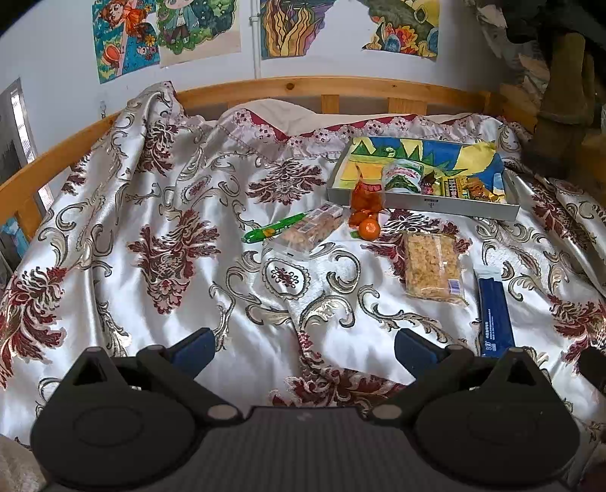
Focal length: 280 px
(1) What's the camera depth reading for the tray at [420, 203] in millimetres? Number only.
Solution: 440
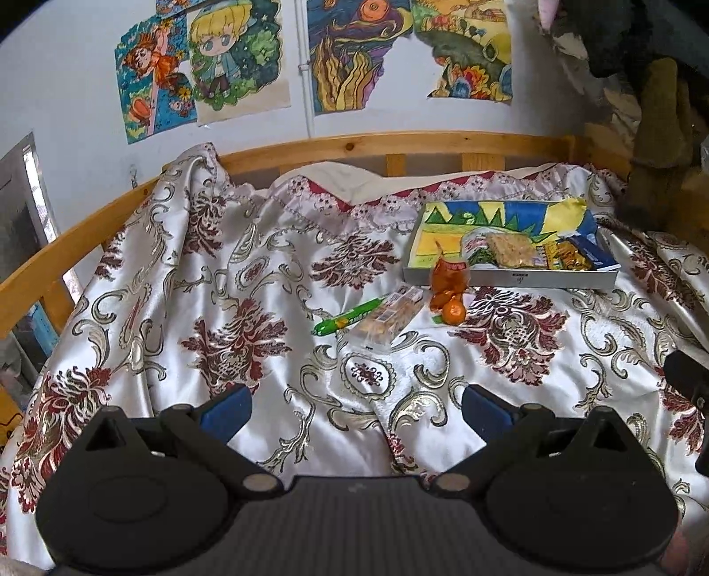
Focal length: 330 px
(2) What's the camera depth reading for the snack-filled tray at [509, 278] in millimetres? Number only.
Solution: 459
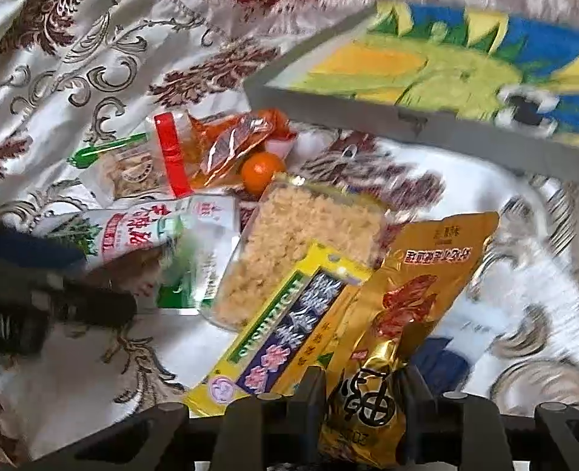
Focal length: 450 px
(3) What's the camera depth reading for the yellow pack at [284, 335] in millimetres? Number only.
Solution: 206
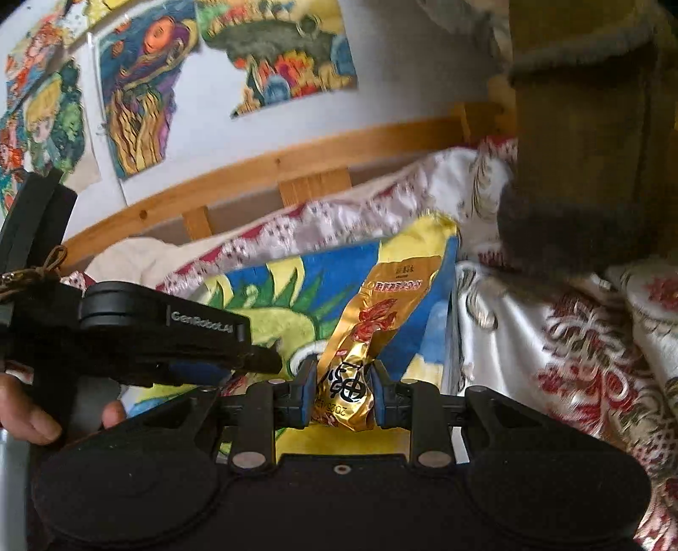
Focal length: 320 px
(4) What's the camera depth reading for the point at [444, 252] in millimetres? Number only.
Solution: 271
